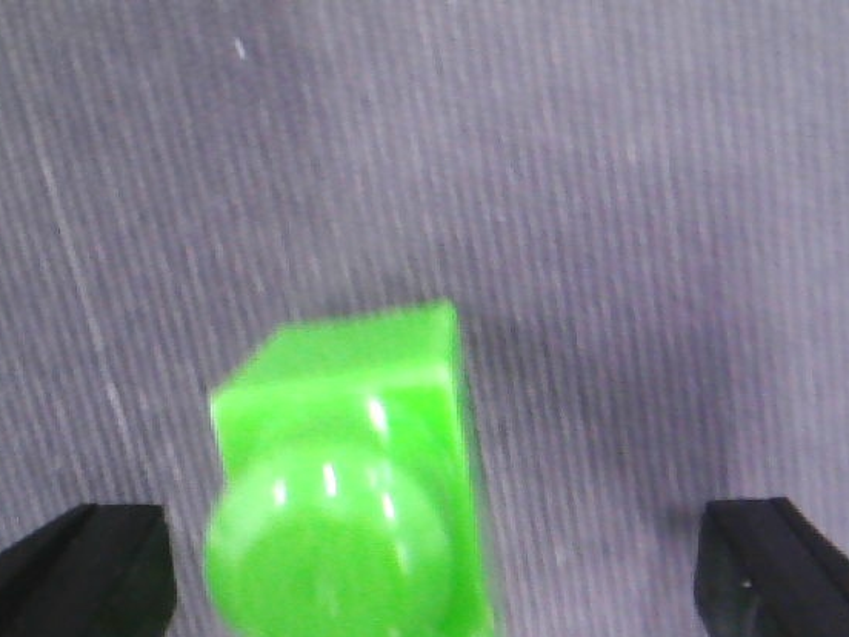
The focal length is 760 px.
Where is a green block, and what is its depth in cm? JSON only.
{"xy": [357, 523], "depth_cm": 7.2}
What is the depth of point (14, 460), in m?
0.123
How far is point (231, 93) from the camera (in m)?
0.109
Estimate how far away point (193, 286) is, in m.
0.115
